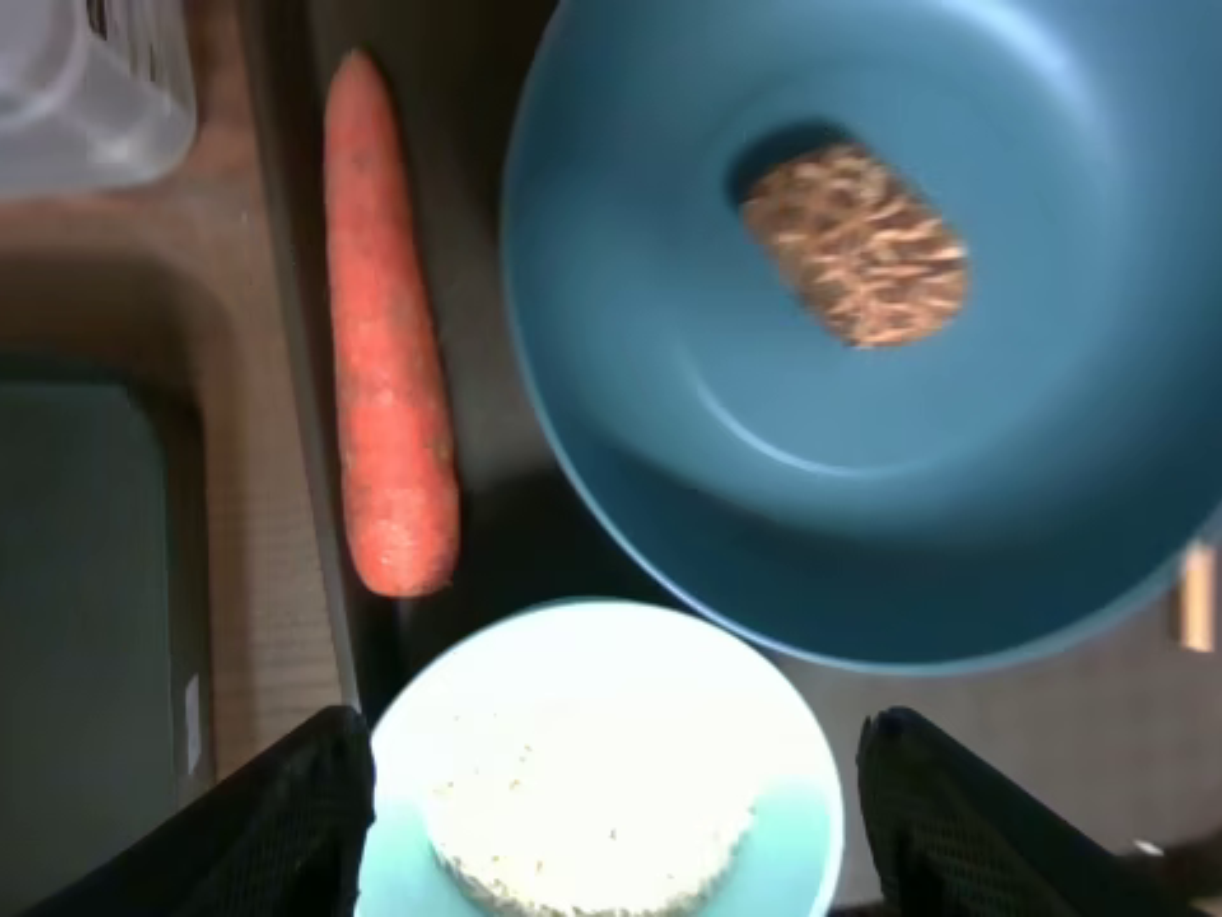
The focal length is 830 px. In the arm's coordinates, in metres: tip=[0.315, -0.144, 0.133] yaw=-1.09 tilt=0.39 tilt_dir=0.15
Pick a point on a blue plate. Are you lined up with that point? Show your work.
Blue plate: pixel (917, 505)
Where the gripper would land: (551, 535)
Gap right in the image ≈ 0.107 m
Gap up in the image ≈ 0.008 m
Image right, in the arm's axes = (cos(yaw), sin(yaw)) = (cos(-1.09), sin(-1.09)) = (0.462, -0.887)
Image up, in the arm's axes = (-sin(yaw), cos(yaw)) = (0.887, 0.462)
Move = gap right × image right + gap up × image up = 0.107 × (0.462, -0.887) + 0.008 × (0.887, 0.462) = (0.057, -0.091) m
Target = tip + move = (0.315, -0.144) + (0.057, -0.091) = (0.372, -0.235) m
Length of the move = √(0.057² + (-0.091)²) = 0.107 m
Lined up (within 0.02 m)? 0.107 ≥ 0.02, so no
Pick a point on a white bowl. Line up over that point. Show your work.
White bowl: pixel (596, 653)
Where the gripper would land: (551, 535)
Gap right in the image ≈ 0.010 m
Gap up in the image ≈ -0.023 m
Image right, in the arm's axes = (cos(yaw), sin(yaw)) = (cos(-1.09), sin(-1.09)) = (0.462, -0.887)
Image up, in the arm's axes = (-sin(yaw), cos(yaw)) = (0.887, 0.462)
Move = gap right × image right + gap up × image up = 0.010 × (0.462, -0.887) + (-0.023) × (0.887, 0.462) = (-0.016, -0.019) m
Target = tip + move = (0.315, -0.144) + (-0.016, -0.019) = (0.299, -0.163) m
Length of the move = √((-0.016)² + (-0.019)²) = 0.025 m
Lined up to begin with (within 0.02 m)? 0.025 ≥ 0.02, so no
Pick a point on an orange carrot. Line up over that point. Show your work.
Orange carrot: pixel (388, 357)
Where the gripper would land: (551, 535)
Gap right in the image ≈ -0.040 m
Gap up in the image ≈ 0.049 m
Image right, in the arm's axes = (cos(yaw), sin(yaw)) = (cos(-1.09), sin(-1.09)) = (0.462, -0.887)
Image up, in the arm's axes = (-sin(yaw), cos(yaw)) = (0.887, 0.462)
Move = gap right × image right + gap up × image up = -0.040 × (0.462, -0.887) + 0.049 × (0.887, 0.462) = (0.025, 0.058) m
Target = tip + move = (0.315, -0.144) + (0.025, 0.058) = (0.340, -0.086) m
Length of the move = √(0.025² + 0.058²) = 0.063 m
Lined up to begin with (within 0.02 m)? 0.063 ≥ 0.02, so no
